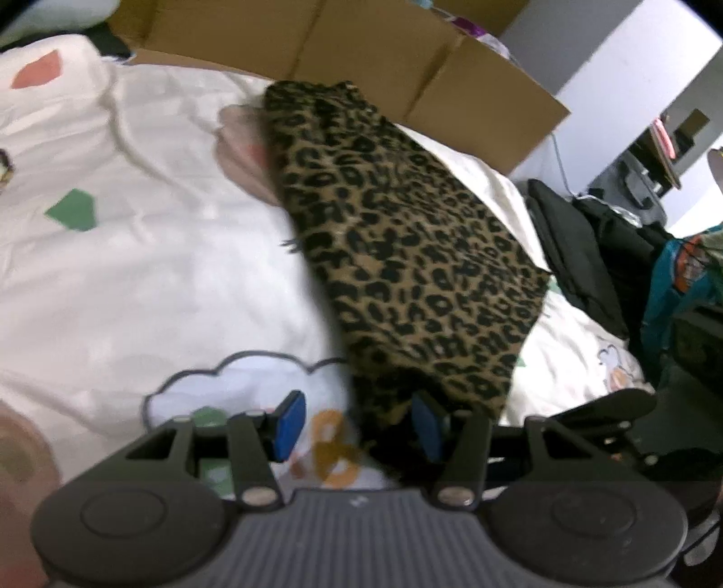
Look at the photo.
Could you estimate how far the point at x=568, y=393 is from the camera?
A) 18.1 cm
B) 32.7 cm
B) 32.7 cm

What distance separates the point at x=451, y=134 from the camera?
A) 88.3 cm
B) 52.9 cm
B) 52.9 cm

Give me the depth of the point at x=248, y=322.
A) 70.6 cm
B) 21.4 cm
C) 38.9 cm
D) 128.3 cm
B) 21.4 cm

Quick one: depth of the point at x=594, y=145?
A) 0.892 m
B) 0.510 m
B) 0.510 m

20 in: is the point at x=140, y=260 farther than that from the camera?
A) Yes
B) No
B) No

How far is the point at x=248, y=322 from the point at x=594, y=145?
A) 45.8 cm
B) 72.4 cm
B) 72.4 cm

